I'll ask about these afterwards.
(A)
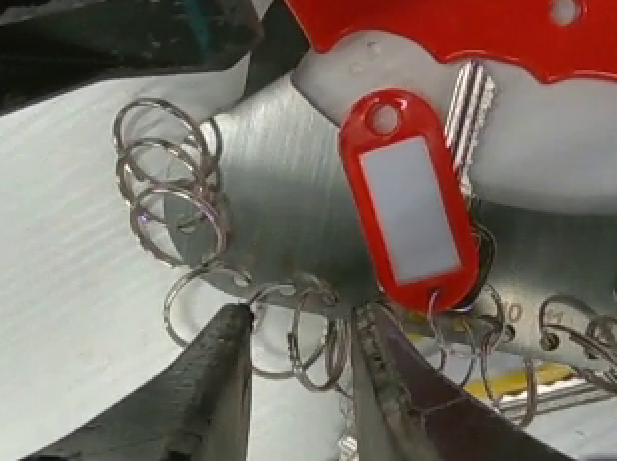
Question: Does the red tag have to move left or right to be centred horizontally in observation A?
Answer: Left.

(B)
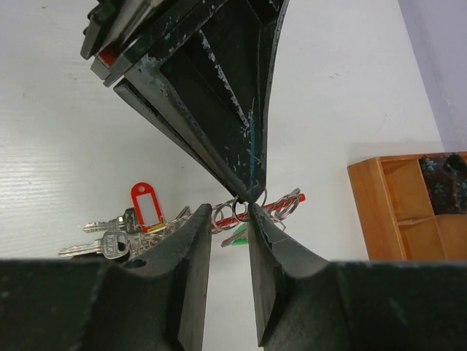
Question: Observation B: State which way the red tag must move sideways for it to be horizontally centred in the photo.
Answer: Right.

